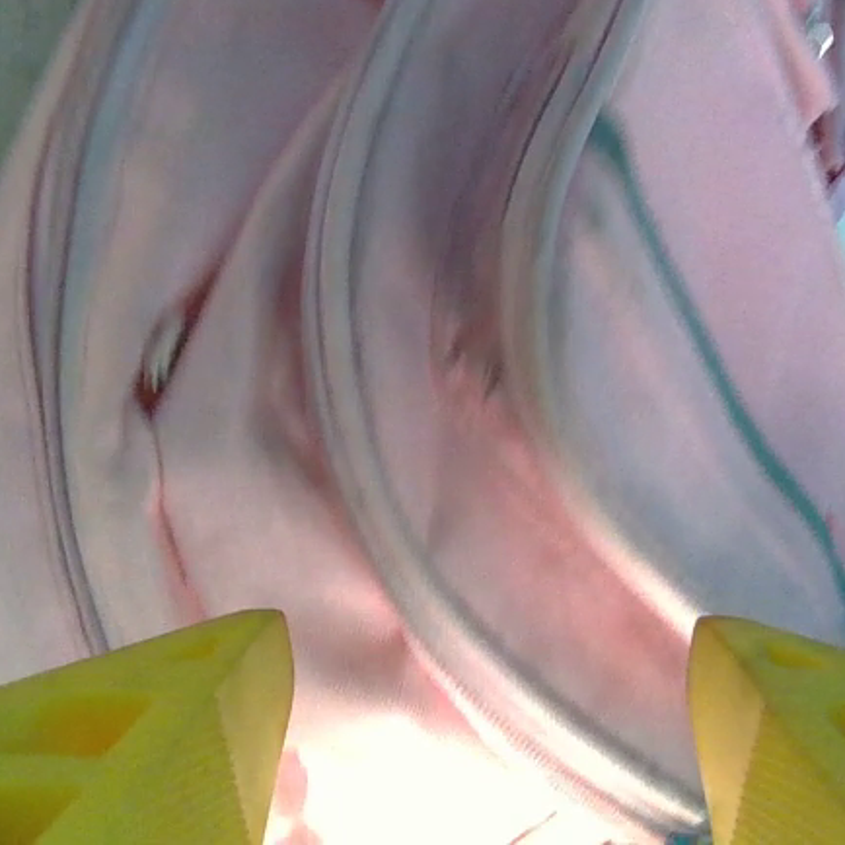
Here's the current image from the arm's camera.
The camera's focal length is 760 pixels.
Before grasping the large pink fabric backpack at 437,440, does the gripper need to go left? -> yes
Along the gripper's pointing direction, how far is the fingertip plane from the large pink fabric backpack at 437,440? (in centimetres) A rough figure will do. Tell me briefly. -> Close to 5cm.
